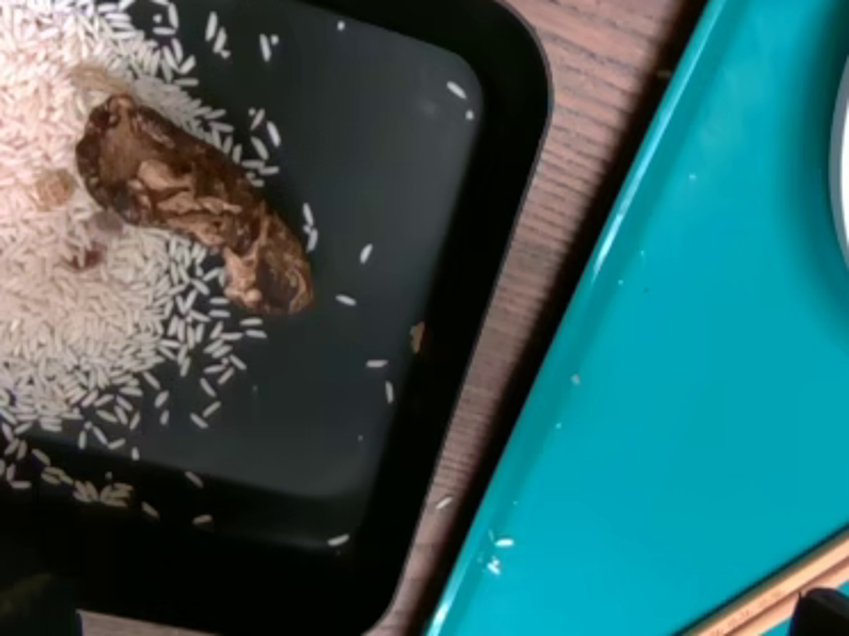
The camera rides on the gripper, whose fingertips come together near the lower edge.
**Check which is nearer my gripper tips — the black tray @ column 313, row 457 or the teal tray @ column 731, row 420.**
Pretty sure it's the black tray.

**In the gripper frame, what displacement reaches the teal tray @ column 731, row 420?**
In the end effector's own frame, reaching the teal tray @ column 731, row 420 takes a move of 10 cm to the right, 6 cm down and 15 cm forward.

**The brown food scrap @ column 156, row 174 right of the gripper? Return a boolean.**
false

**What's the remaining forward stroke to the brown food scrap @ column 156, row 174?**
12 cm.

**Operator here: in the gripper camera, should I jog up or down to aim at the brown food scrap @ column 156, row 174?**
The answer is up.

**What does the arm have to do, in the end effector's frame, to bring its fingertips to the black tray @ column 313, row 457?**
Move 4 cm to the left, 6 cm down and 13 cm forward.

